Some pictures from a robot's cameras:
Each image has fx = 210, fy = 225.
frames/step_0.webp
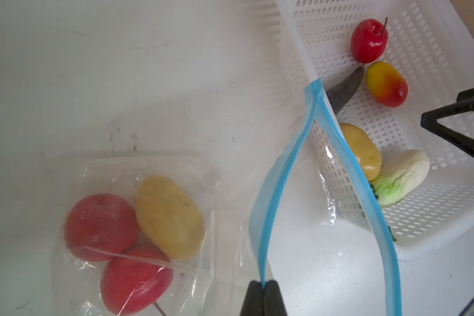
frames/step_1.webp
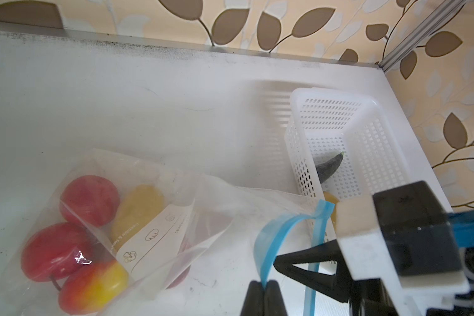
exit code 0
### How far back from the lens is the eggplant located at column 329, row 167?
18in

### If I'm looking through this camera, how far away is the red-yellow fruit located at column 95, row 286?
9in

